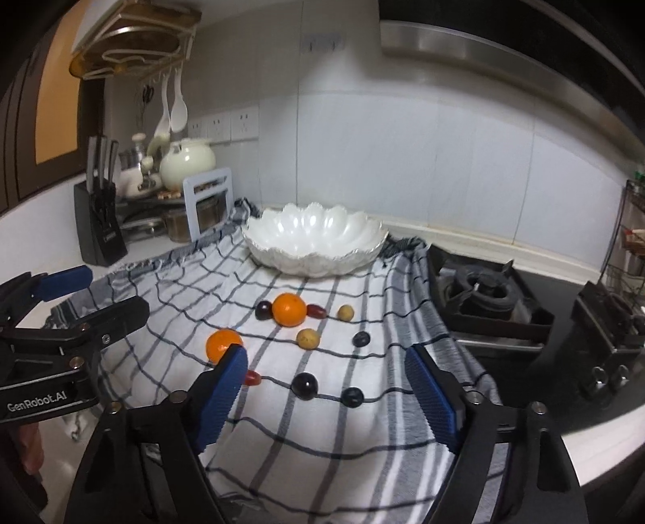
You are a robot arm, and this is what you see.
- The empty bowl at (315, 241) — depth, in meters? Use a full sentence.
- Along the camera's viewing axis, the empty bowl at (315, 241) is 0.552 m out.
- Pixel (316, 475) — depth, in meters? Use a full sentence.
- Along the camera's viewing axis, pixel (316, 475) is 0.160 m out.
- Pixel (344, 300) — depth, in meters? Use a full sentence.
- Along the camera's viewing axis, pixel (344, 300) is 0.380 m out.
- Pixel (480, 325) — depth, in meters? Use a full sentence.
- Along the camera's viewing axis, pixel (480, 325) is 0.270 m out.
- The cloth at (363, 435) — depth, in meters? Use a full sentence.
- Along the camera's viewing axis, the cloth at (363, 435) is 0.196 m out.
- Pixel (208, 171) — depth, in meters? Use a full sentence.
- Along the camera's viewing axis, pixel (208, 171) is 0.513 m out.
